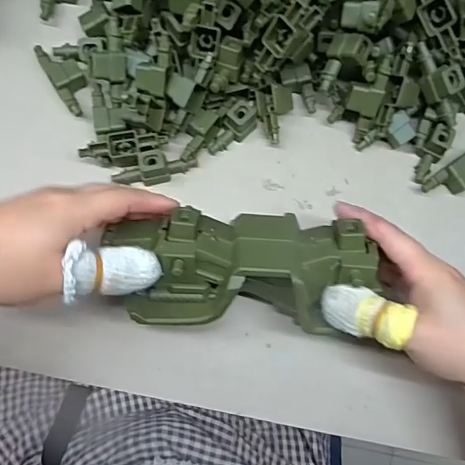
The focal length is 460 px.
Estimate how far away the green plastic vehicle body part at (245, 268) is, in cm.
30.7
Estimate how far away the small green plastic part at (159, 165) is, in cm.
36.0
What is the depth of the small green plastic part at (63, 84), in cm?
37.2
